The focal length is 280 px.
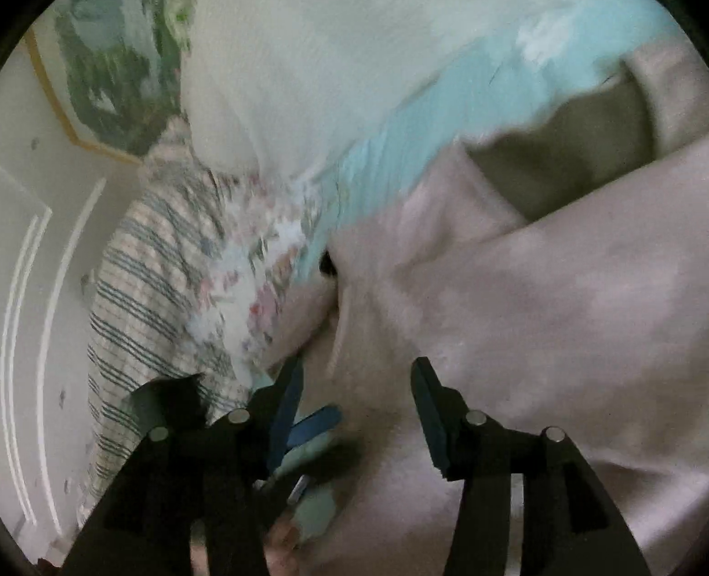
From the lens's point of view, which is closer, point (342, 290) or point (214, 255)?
point (342, 290)

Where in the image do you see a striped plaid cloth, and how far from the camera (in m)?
[153,289], 0.471 m

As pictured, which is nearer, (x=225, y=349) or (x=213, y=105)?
(x=213, y=105)

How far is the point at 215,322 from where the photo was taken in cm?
51.0

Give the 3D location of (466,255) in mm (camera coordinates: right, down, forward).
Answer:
(72, -21, 171)

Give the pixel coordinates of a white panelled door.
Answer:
(33, 275)

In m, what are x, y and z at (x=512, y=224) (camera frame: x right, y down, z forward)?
(0.095, -0.039, 0.148)

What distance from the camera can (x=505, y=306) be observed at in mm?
135

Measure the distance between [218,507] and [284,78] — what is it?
0.399 metres

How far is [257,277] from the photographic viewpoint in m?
0.506

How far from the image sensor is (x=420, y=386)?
3.78 inches

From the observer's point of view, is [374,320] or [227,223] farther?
[227,223]

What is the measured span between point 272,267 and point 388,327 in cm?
35.4

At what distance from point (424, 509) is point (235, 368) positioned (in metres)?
0.499

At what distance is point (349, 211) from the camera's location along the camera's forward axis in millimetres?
362

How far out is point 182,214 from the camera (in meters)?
0.534

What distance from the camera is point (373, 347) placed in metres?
0.212

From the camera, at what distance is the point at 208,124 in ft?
1.334

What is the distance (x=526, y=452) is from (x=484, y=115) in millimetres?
232
